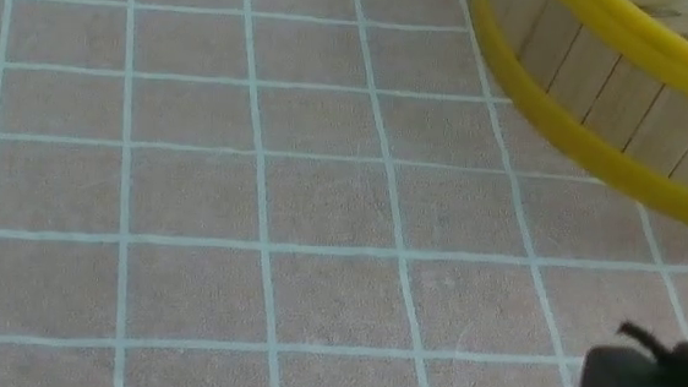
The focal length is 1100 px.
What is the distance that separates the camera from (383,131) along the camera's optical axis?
42.4 cm

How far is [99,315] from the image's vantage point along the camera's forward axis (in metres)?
0.34

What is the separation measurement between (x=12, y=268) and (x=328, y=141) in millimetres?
128

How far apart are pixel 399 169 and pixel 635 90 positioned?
3.42 inches

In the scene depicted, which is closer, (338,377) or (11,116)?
(338,377)

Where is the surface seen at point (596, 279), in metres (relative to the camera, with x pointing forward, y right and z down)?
(0.401, 0.087, 0.030)

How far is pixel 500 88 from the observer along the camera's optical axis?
1.491 ft

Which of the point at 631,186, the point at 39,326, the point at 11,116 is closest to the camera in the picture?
the point at 39,326

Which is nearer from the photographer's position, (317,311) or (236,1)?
(317,311)

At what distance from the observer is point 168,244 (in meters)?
0.37

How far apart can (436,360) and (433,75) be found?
13.4 cm

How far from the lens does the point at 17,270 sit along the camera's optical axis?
0.35 meters

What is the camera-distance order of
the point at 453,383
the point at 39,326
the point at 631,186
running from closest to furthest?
the point at 39,326 < the point at 453,383 < the point at 631,186

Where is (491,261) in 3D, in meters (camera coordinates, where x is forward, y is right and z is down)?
(0.396, 0.051, 0.024)

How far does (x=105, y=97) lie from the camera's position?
0.40 m

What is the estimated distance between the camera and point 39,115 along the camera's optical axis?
1.281 feet

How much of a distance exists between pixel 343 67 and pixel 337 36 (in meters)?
0.02

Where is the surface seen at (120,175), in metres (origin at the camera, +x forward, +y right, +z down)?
(0.382, -0.078, -0.006)

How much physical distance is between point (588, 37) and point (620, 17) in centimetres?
1.6

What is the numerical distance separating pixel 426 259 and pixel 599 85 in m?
0.09

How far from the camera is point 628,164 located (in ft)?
1.39

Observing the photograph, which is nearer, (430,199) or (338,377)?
(338,377)

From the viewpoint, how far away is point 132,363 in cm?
33.7
